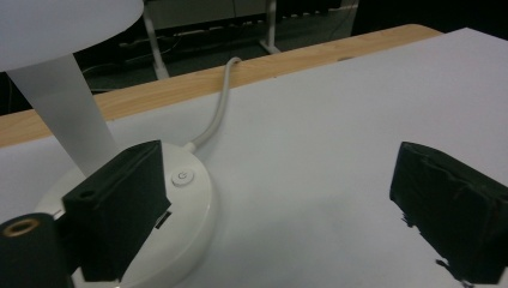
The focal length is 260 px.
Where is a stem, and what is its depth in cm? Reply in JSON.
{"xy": [65, 114], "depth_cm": 11.4}
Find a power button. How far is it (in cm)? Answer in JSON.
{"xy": [182, 177], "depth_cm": 18.5}
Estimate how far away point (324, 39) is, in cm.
192.6
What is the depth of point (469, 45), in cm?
41.3
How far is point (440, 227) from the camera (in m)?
0.072
